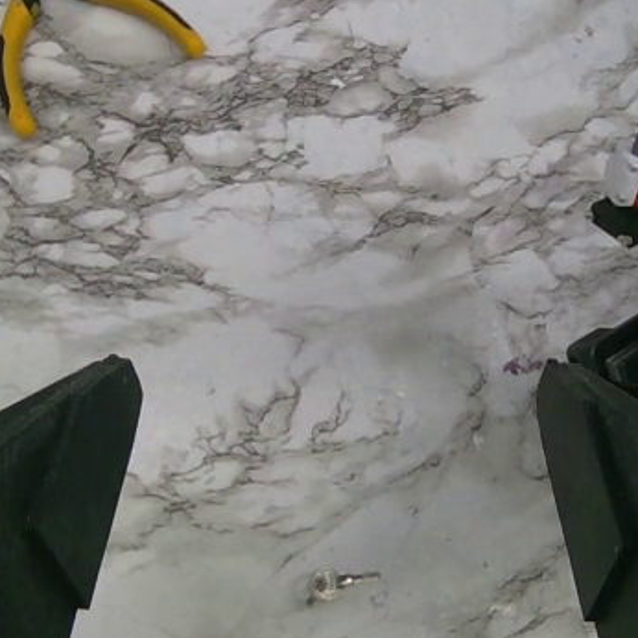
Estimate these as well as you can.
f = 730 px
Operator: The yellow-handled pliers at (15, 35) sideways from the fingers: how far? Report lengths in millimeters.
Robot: 182 millimeters left
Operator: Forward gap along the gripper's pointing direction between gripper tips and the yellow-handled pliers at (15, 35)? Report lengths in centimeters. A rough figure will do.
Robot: around 27 centimeters
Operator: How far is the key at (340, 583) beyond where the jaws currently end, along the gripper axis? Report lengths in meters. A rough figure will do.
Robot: around 0.04 meters
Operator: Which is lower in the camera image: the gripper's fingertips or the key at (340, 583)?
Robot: the key at (340, 583)
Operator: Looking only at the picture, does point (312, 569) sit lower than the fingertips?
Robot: yes
